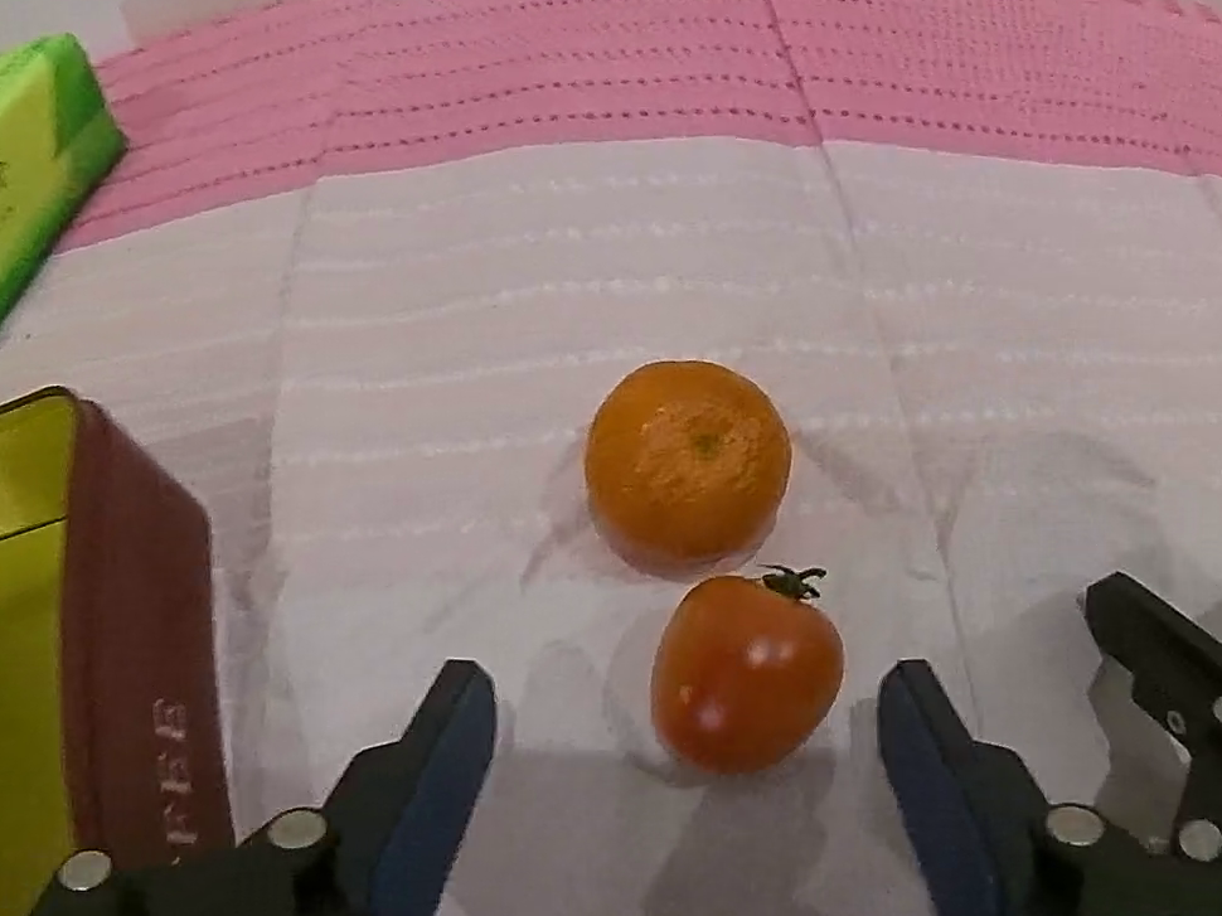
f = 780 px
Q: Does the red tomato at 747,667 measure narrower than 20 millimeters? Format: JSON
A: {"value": false}
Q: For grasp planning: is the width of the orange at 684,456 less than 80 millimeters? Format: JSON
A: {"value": true}
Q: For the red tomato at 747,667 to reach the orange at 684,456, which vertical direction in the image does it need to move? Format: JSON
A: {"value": "up"}
